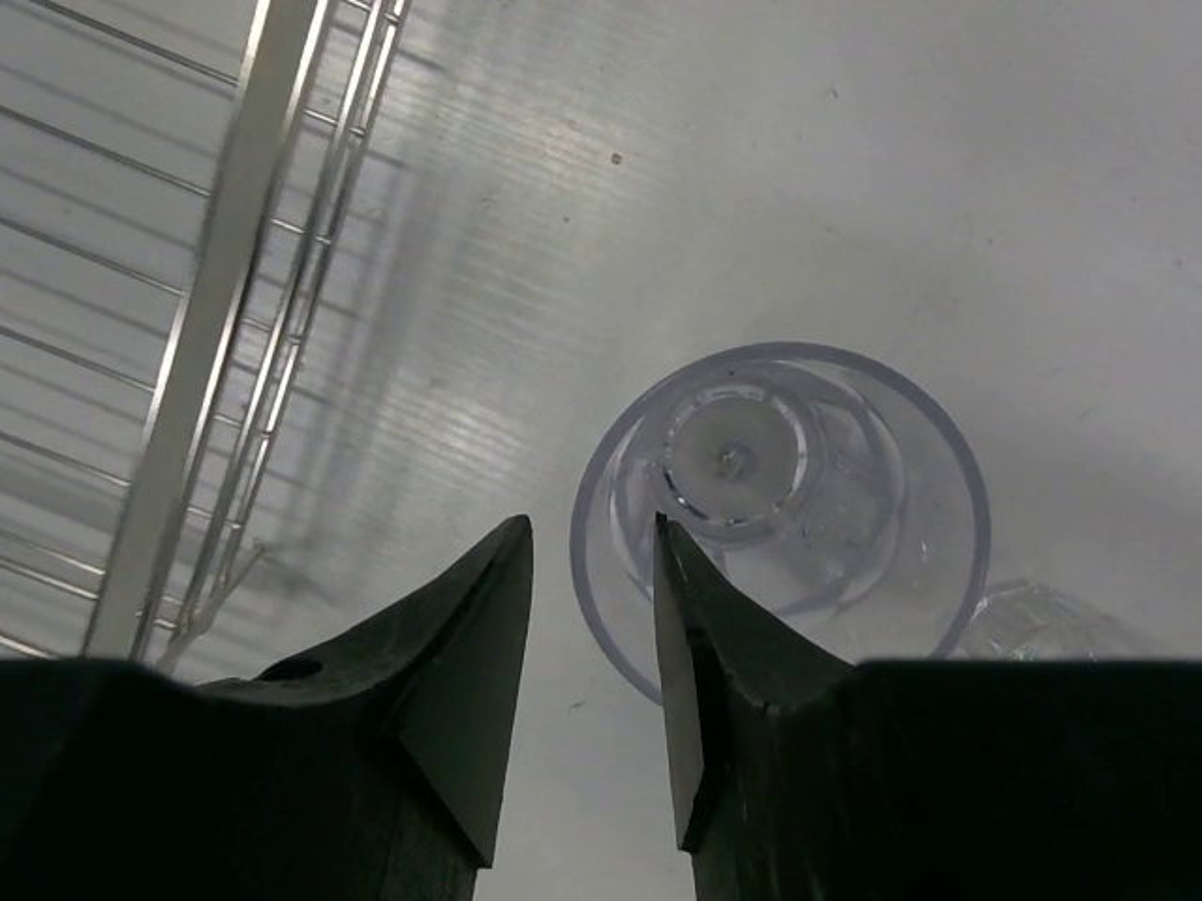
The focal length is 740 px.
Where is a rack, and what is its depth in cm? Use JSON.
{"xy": [98, 511], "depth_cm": 24.8}
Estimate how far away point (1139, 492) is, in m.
0.230
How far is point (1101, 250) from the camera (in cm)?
21.6
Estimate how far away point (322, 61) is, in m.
0.215
